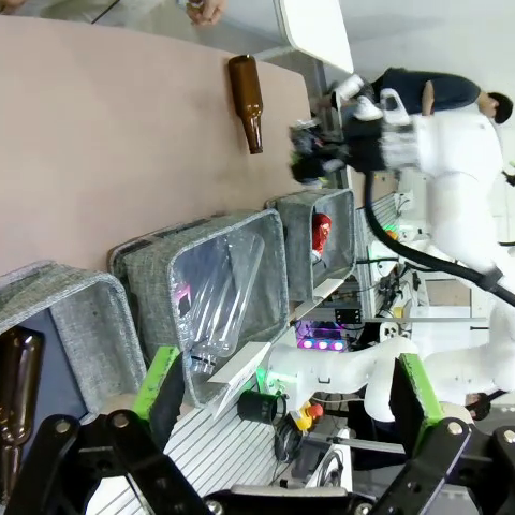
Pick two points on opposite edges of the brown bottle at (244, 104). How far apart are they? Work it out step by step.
Actual span ≈ 5.1 cm
Edges: (235, 106), (262, 102)
Span in pixels = √((262 − 235)² + (106 − 102)²) = 27 px
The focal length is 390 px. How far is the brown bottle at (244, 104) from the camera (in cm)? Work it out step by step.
Depth = focal length × actual span / span in pixels = 390 × 5.1 / 27 = 73.7 cm
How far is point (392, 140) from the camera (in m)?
0.53
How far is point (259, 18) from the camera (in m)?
2.02
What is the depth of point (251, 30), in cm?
216.3
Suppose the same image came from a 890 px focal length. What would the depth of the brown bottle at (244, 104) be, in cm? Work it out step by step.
Depth = focal length × actual span / span in pixels = 890 × 5.1 / 27 = 168.1 cm
